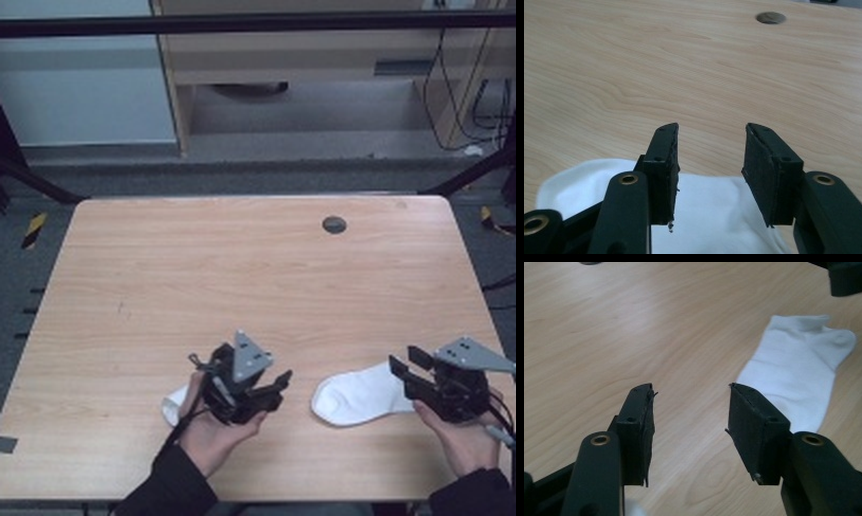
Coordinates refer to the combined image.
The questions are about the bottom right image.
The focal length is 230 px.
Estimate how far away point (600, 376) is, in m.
0.236
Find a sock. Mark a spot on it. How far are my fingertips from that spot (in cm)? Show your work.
Where the fingertips would meet: pixel (687, 404), depth ≈ 11.4 cm
Sock: pixel (803, 368), depth ≈ 23.2 cm
Ahead = object depth − fingertip depth = 23.2 − 11.4 = 11.8 cm
Right of the fingertips ≈ 12.9 cm
Down from the fingertips ≈ -2.9 cm
Total distance = √(ahead² + right² + down²) = √(11.8² + 12.9² + (-2.9)²) = 17.7 cm
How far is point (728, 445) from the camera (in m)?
0.190
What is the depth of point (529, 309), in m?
0.307
